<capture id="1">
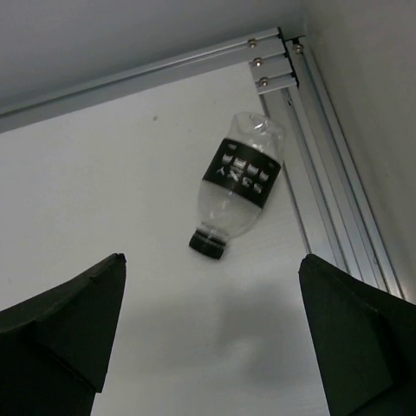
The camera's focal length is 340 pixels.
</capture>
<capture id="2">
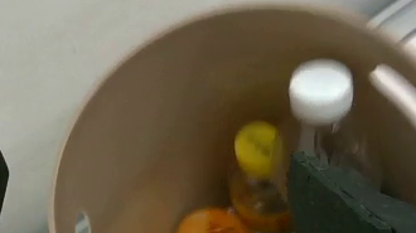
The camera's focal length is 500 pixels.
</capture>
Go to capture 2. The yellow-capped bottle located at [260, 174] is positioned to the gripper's right.
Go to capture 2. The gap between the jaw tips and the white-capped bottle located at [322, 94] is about 5.0in.
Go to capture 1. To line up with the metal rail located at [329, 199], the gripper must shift right.
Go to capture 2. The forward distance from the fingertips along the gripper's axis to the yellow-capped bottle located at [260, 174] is 3.6in.
